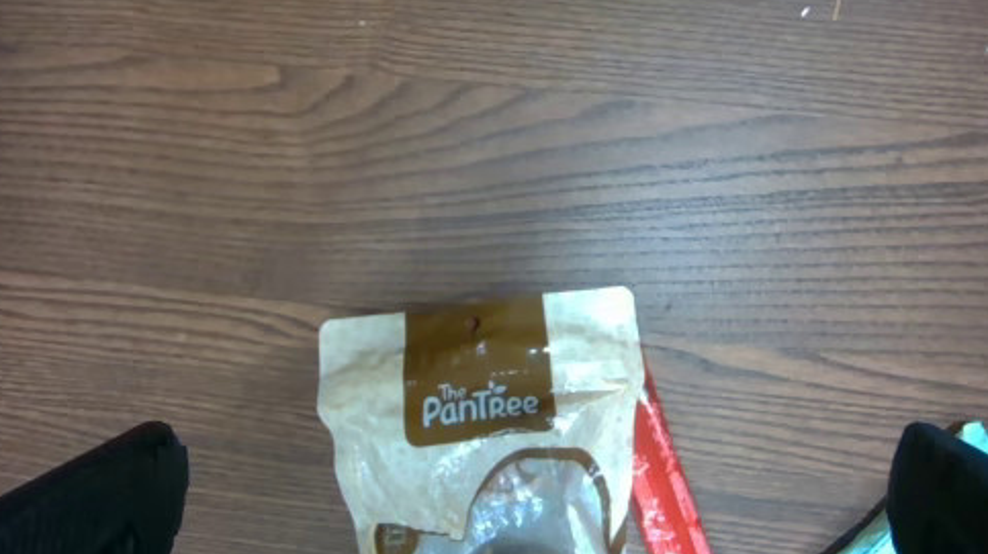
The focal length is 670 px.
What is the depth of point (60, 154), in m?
0.351
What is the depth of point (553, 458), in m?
0.306
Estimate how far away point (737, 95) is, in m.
0.344
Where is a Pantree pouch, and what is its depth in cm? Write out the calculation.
Pixel: (477, 397)
Opposite edges: (334, 440), (631, 440)
Apparent span = 631 - 334 = 297 px
Actual span ≈ 14.2 cm
Distance = focal length * actual span / apparent span = 670 * 14.2 / 297 = 32.0 cm
